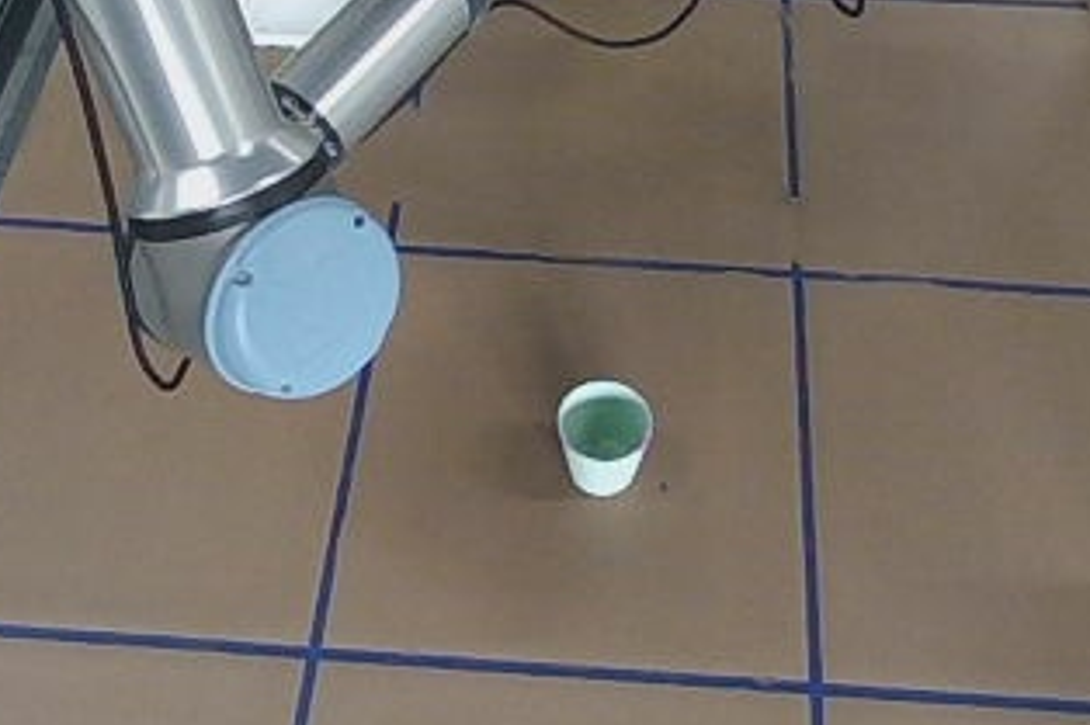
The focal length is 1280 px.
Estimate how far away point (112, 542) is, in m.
1.076
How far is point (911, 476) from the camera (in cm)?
111.4
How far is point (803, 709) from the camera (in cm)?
99.9
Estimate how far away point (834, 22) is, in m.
1.435
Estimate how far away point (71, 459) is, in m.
1.122
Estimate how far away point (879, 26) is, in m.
1.442
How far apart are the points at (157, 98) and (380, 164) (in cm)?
64.1
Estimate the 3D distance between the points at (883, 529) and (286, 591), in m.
0.503
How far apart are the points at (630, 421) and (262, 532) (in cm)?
32.5
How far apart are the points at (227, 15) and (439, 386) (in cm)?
54.1
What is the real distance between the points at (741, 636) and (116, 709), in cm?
49.4
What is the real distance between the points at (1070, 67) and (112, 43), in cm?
108.9
